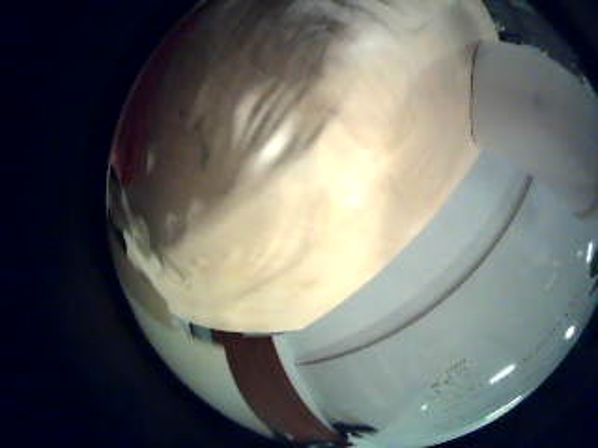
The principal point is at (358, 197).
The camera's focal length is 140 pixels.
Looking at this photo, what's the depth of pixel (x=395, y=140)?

9.5 cm.

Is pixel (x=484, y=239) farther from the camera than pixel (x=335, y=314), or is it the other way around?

Pixel (x=335, y=314).

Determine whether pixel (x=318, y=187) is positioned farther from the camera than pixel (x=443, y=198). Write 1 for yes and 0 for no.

0

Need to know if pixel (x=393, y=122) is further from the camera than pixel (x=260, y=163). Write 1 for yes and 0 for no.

1

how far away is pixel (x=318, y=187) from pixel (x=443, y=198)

19.7 cm.

